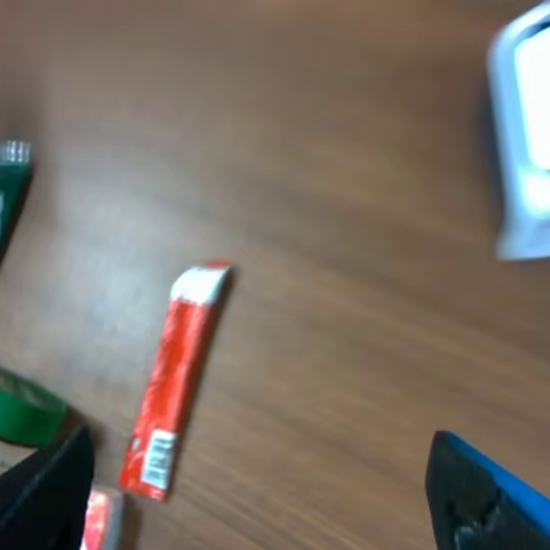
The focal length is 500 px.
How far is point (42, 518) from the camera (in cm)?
7.5
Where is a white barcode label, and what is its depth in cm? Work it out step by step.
Position in the image: (158, 466)
Edges: (153, 484), (163, 430)
Size in pixels = sqrt((163 - 153)**2 + (484 - 430)**2) = 55 px
Physical size ~ 3.2 cm
Distance from the camera = focal length * physical size / size in pixels = 500 * 3.2 / 55 = 29.1 cm
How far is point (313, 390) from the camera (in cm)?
30.7
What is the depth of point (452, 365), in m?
0.296
